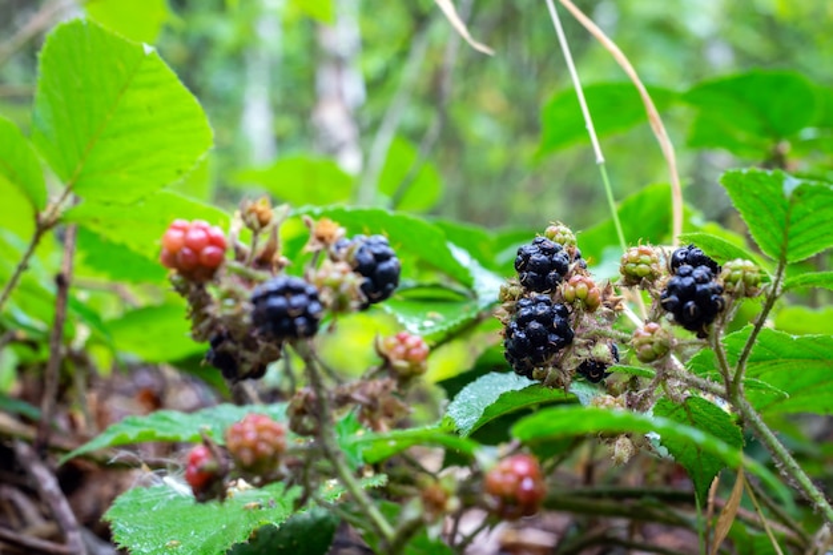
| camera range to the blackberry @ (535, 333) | 0.265 meters |
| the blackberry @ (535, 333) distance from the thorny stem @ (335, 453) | 0.060 meters |
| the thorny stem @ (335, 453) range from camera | 0.231 meters |
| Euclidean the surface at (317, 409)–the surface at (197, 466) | 0.027 meters |
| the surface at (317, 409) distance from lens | 0.239 meters |
